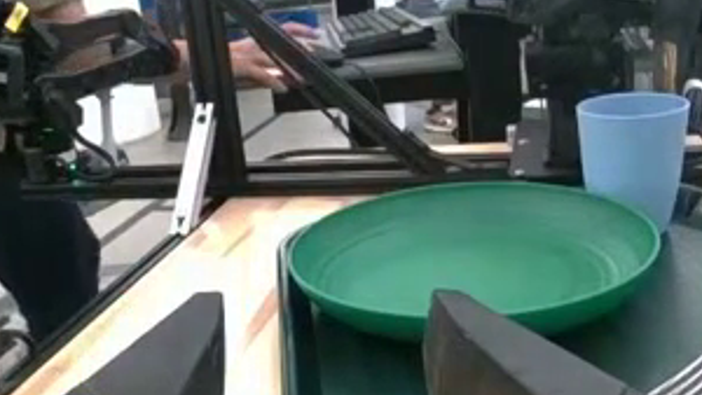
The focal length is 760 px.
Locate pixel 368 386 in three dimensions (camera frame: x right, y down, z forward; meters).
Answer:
(0.009, 0.115, 0.466)

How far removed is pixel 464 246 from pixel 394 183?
0.195 m

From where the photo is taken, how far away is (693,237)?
2.007 ft

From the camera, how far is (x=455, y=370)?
93 mm

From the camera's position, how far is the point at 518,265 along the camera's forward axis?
0.593m

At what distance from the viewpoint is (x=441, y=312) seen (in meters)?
0.106

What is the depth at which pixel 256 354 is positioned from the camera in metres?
0.523

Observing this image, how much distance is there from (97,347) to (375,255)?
0.769ft

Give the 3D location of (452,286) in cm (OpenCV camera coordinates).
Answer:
(7.3, 6.6, 57.8)

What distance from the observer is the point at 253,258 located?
26.60 inches

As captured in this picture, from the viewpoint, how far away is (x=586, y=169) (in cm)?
65.9

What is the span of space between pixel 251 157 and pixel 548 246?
1.329 feet

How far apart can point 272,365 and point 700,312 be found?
27.2 cm

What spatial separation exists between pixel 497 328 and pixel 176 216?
704 millimetres

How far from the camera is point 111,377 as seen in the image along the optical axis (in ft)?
0.243

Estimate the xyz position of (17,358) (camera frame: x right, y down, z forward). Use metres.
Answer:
(-0.254, 0.123, 0.549)

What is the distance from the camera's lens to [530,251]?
0.616m
